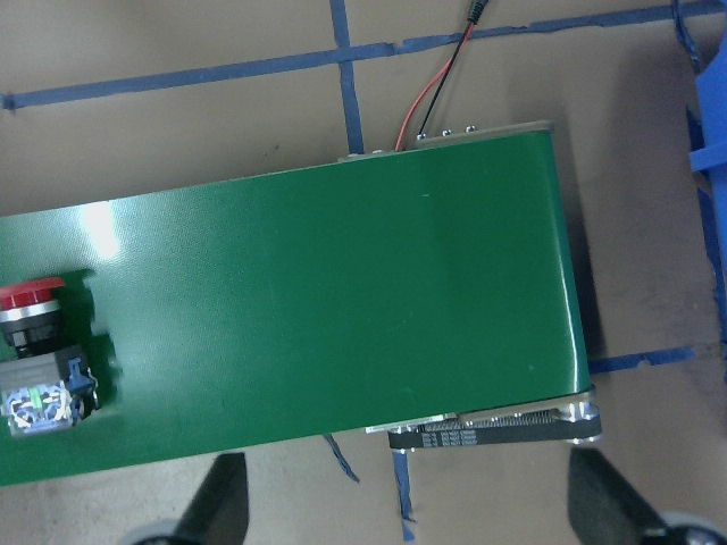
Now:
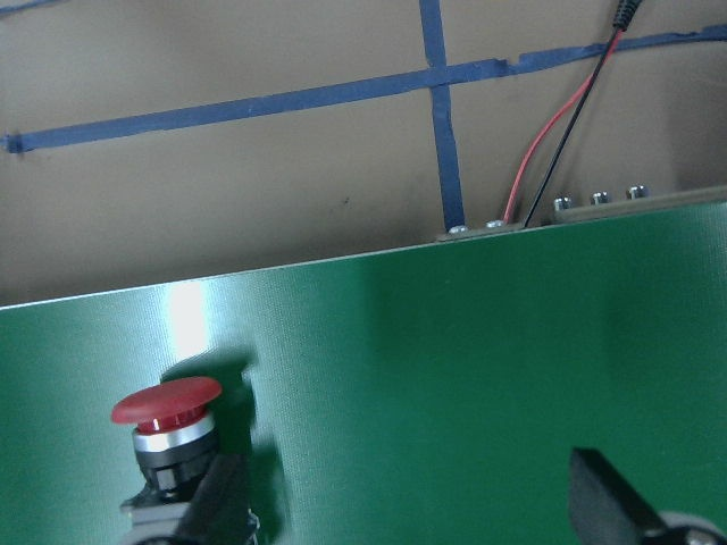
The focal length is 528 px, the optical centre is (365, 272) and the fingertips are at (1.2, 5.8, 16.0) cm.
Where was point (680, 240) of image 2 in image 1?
[497, 159]
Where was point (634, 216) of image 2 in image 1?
[466, 143]
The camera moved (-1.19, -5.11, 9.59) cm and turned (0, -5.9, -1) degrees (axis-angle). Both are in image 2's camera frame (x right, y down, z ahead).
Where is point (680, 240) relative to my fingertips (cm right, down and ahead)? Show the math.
Same point in image 1: (497, 159)
Lens distortion: small
Corrected for the turn = (497, 159) rotated by (0, 5.9, 1) degrees = (559, 158)
Shift in x = 559 − 680 = -121 px
Pixels from centre = 559 − 365 = 194 px
Depth = (focal length × move right − pixels from centre × move ahead) ÷ shift = (528 × (-1.19) − 194 × 9.59) ÷ (-121) = (-628.32 − 1860.46) ÷ (-121) = -2488.78 ÷ (-121) = 20.6 cm
Right of the camera = (x − centre x) × depth ÷ focal length = (680 − 365) × 20.6 ÷ 528 = 12.3 cm
Down from the camera = (y − centre y) × depth ÷ focal length = (240 − 272) × 20.6 ÷ 528 = -1.2 cm
Offset = (right, down, depth) − fingertips = (12.3, -1.2, 20.6) − (1.2, 5.8, 16.0) = (11.1, -7.0, 4.6) cm
Between the fingers? no
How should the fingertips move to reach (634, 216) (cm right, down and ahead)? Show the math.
Same point in image 1: (466, 143)
Lens distortion: small
Corrected for the turn = (466, 143) rotated by (0, 5.9, 1) degrees = (526, 142)
Shift in x = 526 − 634 = -108 px
Pixels from centre = 526 − 365 = 161 px
Depth = (focal length × move right − pixels from centre × move ahead) ÷ shift = (528 × (-1.19) − 161 × 9.59) ÷ (-108) = (-628.32 − 1543.99) ÷ (-108) = -2172.31 ÷ (-108) = 20.1 cm
Right of the camera = (x − centre x) × depth ÷ focal length = (634 − 365) × 20.1 ÷ 528 = 10.2 cm
Down from the camera = (y − centre y) × depth ÷ focal length = (216 − 272) × 20.1 ÷ 528 = -2.1 cm
Offset = (right, down, depth) − fingertips = (10.2, -2.1, 20.1) − (1.2, 5.8, 16.0) = (9.0, -7.9, 4.1) cm
Between the fingers? no
